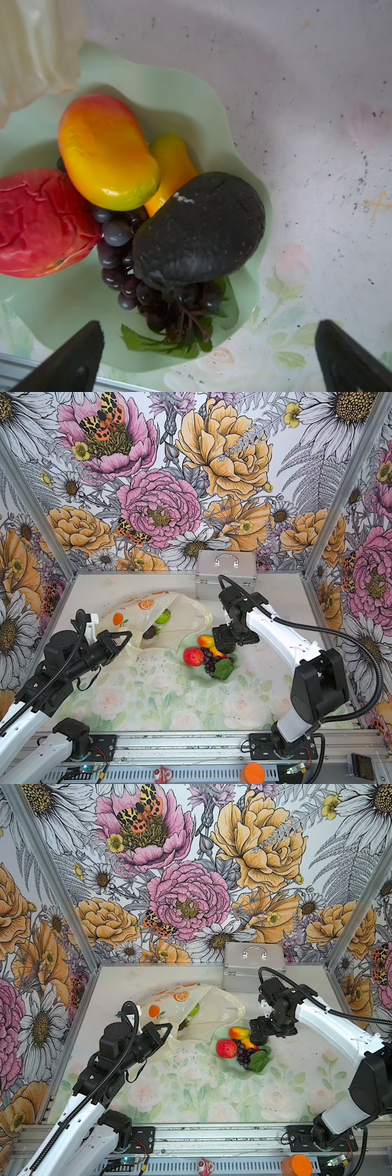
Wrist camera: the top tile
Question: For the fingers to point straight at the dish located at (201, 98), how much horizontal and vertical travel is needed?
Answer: 0.003 m to the left; 0.083 m up

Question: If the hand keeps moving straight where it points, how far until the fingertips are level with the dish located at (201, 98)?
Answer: Roughly 0.081 m

